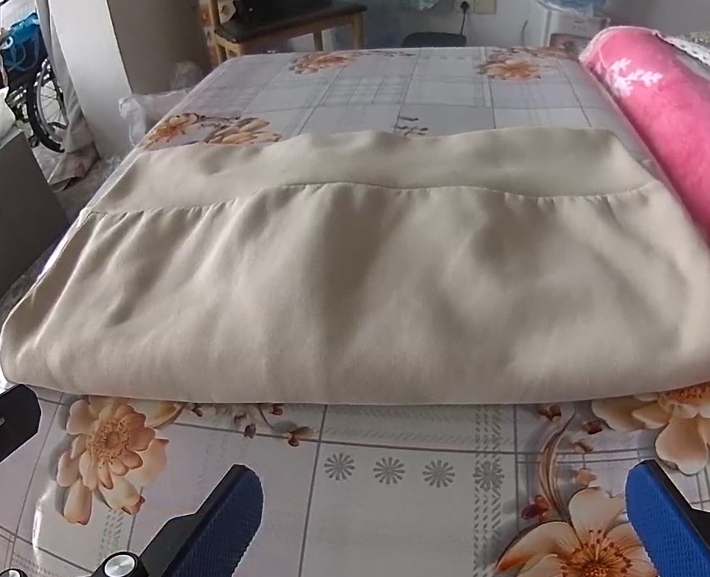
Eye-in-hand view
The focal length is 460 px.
### Tell me the distance from the viewpoint to point (x=438, y=359).
By my estimate, point (x=438, y=359) is 20.9 cm from the camera.

### I want to know how far the garment seen at (x=376, y=274) is from the camera.
Looking through the camera, the garment seen at (x=376, y=274) is about 25.0 cm away.

### What's the distance from my viewpoint to point (x=607, y=430)?
From the viewpoint of this photo, point (x=607, y=430) is 19.6 cm away.

### How far do you reckon the garment seen at (x=376, y=274) is from point (x=497, y=65)?
The segment joining the garment seen at (x=376, y=274) and point (x=497, y=65) has a length of 46.1 cm.

### Which is further off, point (x=407, y=353) or point (x=497, y=65)?
Between point (x=407, y=353) and point (x=497, y=65), the object deeper in the scene is point (x=497, y=65).

### how far away is point (x=123, y=496) from the camera in this shot
The camera sees point (x=123, y=496) at a depth of 21.3 cm.

### distance point (x=607, y=430) and point (x=438, y=359)
A string stretched from point (x=607, y=430) to point (x=438, y=359) would measure 9.7 cm.

